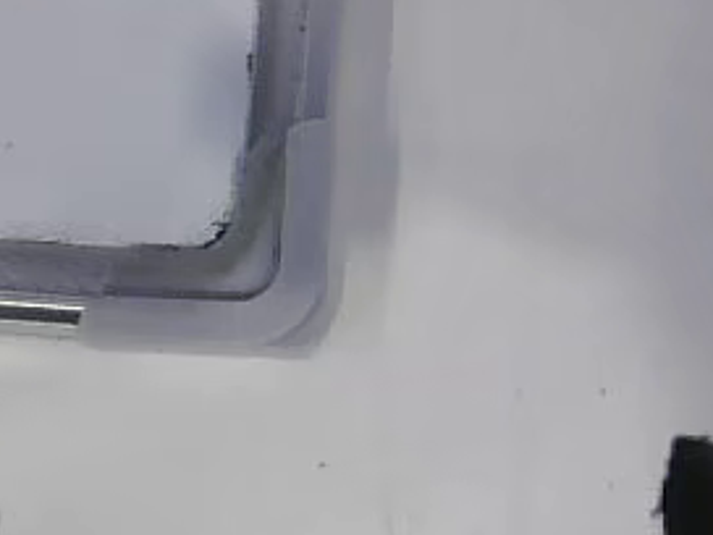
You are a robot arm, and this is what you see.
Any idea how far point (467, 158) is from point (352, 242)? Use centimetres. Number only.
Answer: 3
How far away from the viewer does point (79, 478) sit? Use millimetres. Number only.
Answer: 261
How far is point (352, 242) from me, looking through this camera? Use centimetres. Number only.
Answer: 27
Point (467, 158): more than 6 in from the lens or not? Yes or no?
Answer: yes
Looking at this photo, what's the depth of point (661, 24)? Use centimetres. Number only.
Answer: 29
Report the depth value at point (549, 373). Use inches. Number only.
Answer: 11
